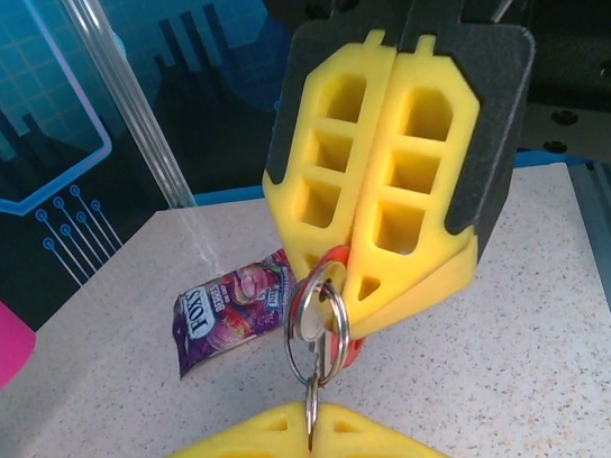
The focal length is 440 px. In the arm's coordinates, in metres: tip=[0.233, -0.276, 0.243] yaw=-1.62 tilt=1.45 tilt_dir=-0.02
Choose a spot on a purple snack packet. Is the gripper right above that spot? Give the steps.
Purple snack packet: at (239, 305)
Where the gripper would land: below the image
Gap right in the image ≈ -0.141 m
Gap up in the image ≈ 0.317 m
Image right, in the arm's axes = (cos(yaw), sin(yaw)) = (cos(-1.62), sin(-1.62)) = (-0.049, -0.999)
Image up, in the arm's axes = (-sin(yaw), cos(yaw)) = (0.999, -0.049)
Move = gap right × image right + gap up × image up = -0.141 × (-0.049, -0.999) + 0.317 × (0.999, -0.049) = (0.324, 0.125) m
Target = tip + move = (0.233, -0.276) + (0.324, 0.125) = (0.557, -0.151) m
Distance to move = √(0.324² + 0.125²) = 0.347 m
Lined up (within 0.02 m)? 0.347 ≥ 0.02, so no
